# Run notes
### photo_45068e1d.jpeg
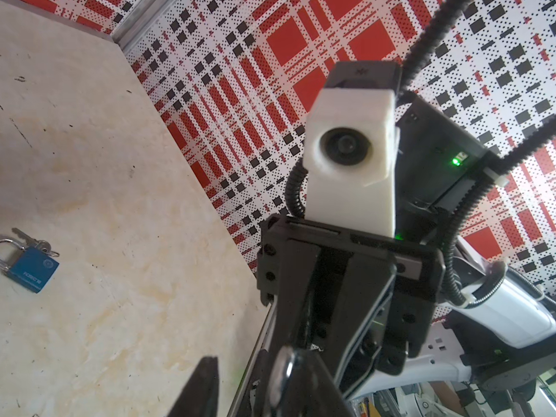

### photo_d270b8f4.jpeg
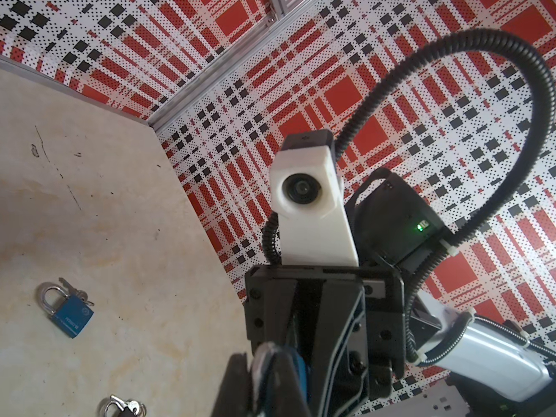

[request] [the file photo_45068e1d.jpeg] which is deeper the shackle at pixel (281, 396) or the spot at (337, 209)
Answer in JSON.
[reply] {"estimate": "spot at (337, 209)"}
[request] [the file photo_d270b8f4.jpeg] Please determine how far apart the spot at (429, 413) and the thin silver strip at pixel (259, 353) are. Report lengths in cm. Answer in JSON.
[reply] {"estimate_cm": 43.8}
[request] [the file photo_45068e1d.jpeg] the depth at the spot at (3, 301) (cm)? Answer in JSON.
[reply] {"estimate_cm": 26.1}
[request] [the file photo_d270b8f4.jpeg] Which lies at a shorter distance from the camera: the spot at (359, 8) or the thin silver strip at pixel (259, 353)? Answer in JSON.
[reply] {"estimate": "thin silver strip at pixel (259, 353)"}
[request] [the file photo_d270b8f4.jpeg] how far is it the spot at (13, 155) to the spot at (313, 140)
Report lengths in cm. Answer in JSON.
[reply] {"estimate_cm": 43.3}
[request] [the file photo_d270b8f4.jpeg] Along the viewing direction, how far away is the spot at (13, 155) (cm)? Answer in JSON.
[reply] {"estimate_cm": 36.7}
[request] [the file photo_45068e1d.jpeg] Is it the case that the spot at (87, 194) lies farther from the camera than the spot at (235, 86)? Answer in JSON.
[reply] {"estimate": false}
